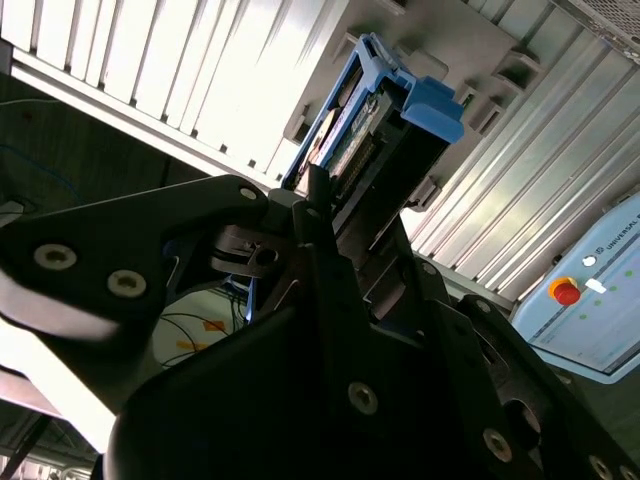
Prompt: Depth reading at the pendant @ (x=590, y=301) (metres)? Roughly is fine. Just the number.
Response: 0.54

Prompt: Is the camera more than 0.2 m away from the point at (x=173, y=226)? Write 1 for yes and 0 for no.
Response: 0

Prompt: Which is nearer in depth, the point at (x=595, y=387) or the point at (x=512, y=148)?
Response: point at (x=512, y=148)

